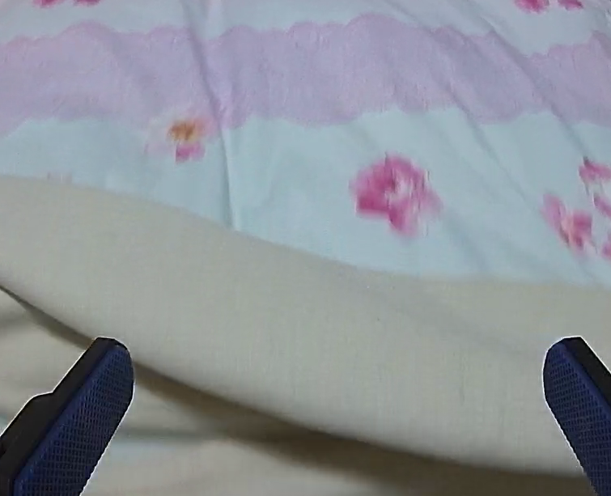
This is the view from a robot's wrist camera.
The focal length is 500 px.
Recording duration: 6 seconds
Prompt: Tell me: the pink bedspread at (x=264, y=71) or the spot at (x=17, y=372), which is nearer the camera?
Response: the spot at (x=17, y=372)

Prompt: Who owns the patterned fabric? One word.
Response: Unknown

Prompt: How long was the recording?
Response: 6 seconds

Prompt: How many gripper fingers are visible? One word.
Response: Two

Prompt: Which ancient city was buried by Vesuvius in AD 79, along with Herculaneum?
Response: Pompeii

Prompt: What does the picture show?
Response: A folded cream cloth lies on a floral fabric, with a gripper's fingertips at the lower corners.

